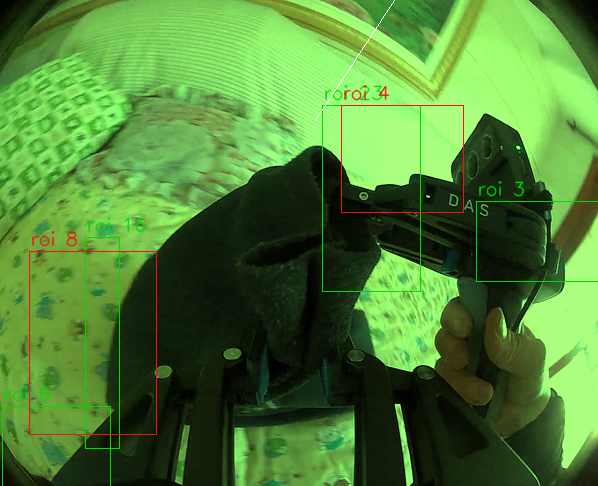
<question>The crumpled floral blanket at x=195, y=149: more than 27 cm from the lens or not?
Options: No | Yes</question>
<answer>Yes</answer>
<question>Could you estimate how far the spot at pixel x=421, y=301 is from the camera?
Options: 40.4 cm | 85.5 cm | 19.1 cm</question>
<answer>40.4 cm</answer>
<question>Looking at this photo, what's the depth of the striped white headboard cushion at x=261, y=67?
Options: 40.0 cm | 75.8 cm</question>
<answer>40.0 cm</answer>
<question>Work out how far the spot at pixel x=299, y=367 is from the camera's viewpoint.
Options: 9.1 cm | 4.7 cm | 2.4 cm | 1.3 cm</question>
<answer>9.1 cm</answer>
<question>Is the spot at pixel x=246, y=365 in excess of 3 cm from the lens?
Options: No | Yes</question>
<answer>Yes</answer>
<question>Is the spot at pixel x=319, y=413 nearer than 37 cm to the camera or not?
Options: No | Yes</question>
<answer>Yes</answer>
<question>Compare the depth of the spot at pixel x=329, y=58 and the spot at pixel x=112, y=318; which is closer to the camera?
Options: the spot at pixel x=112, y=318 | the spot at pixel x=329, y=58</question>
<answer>the spot at pixel x=112, y=318</answer>
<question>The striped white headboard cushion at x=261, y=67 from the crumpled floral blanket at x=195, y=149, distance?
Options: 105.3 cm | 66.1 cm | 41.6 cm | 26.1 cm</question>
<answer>26.1 cm</answer>
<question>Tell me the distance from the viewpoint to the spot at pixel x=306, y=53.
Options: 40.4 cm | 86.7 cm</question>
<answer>40.4 cm</answer>
